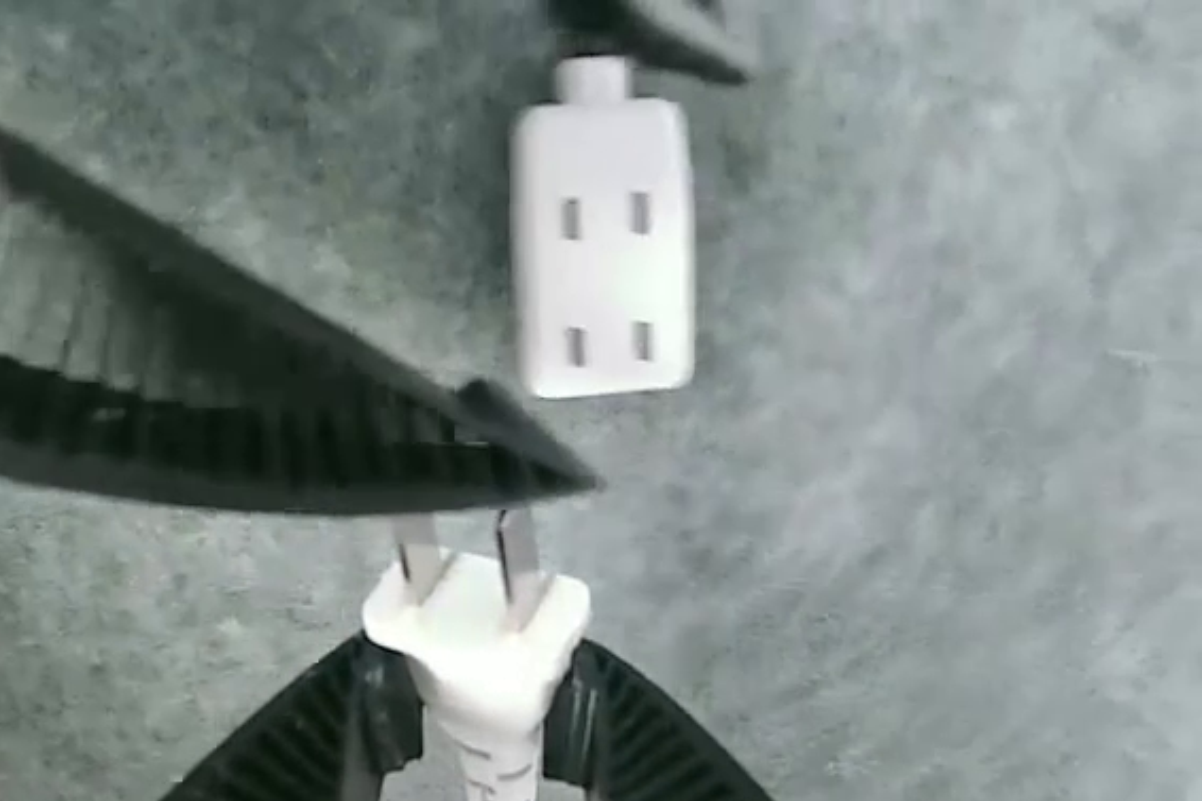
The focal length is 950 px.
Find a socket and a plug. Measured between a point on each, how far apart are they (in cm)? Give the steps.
Socket: at (602, 224), depth: about 16.3 cm
Plug: at (476, 640), depth: about 11.2 cm
Difference across the image: about 6.7 cm
Depth difference = 16.3 - 11.2 = 5.1 cm
Distance = sqrt(difference across the image^2 + depth difference^2) = sqrt(6.7^2 + 5.1^2) = 8.4 cm
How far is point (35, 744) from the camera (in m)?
0.223
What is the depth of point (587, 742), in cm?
11.1
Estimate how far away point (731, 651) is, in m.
0.224
